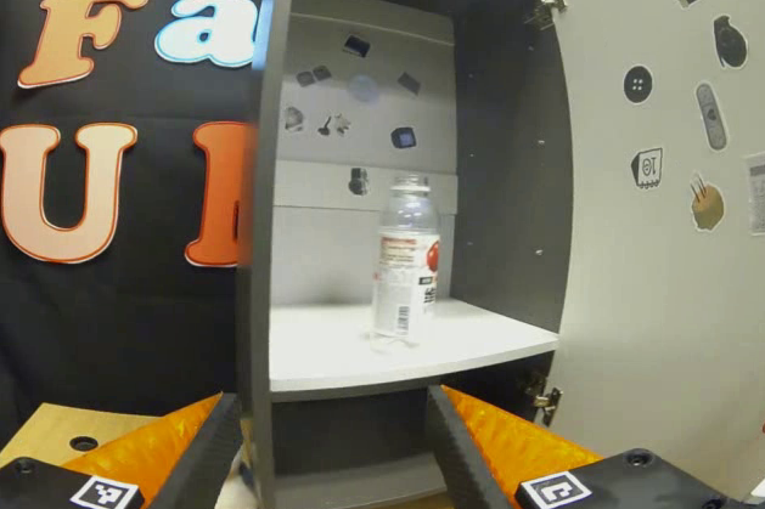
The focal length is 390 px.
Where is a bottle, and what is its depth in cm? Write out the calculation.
Location: (409, 224)
Edges: (378, 256), (438, 261)
Span in the image = √((438 − 378)² + (261 − 256)²) = 60 px
Physical span ≈ 6.0 cm
Distance = focal length × physical span ÷ span in the image = 390 × 6.0 ÷ 60 = 39.0 cm
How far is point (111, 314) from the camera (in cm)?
62.7
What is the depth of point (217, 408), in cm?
12.8
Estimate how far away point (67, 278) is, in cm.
60.8
